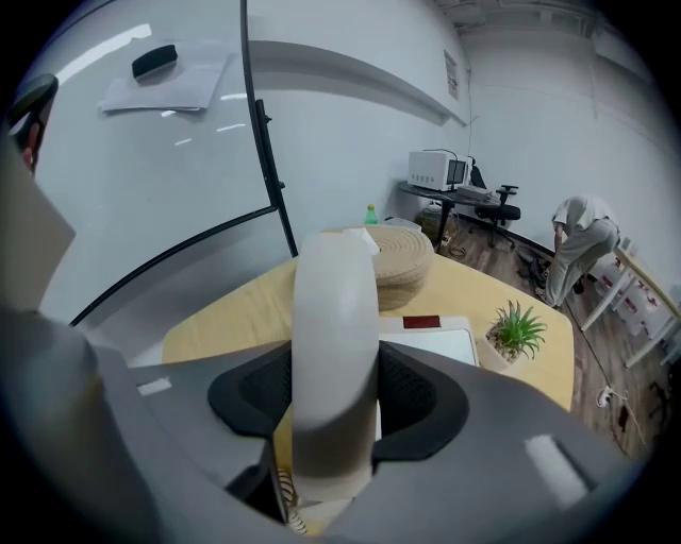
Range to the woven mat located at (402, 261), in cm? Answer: 21.4 cm
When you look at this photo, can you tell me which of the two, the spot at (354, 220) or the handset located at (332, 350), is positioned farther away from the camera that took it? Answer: the spot at (354, 220)
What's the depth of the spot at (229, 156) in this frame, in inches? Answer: 12.8 in
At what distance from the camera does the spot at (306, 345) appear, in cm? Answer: 7.7 cm
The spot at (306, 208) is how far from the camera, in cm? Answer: 87.5 cm
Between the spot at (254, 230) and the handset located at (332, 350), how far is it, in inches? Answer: 32.4 in
